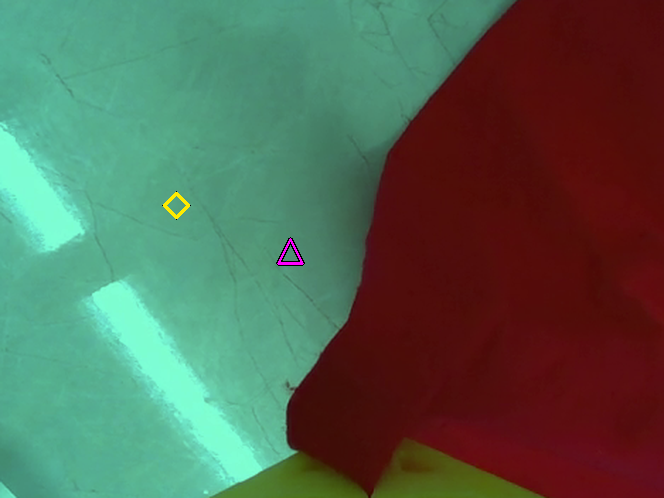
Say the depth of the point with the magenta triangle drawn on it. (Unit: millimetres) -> 147
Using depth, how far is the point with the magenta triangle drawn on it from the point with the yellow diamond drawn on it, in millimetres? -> 31
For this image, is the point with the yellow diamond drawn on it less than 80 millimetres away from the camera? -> no
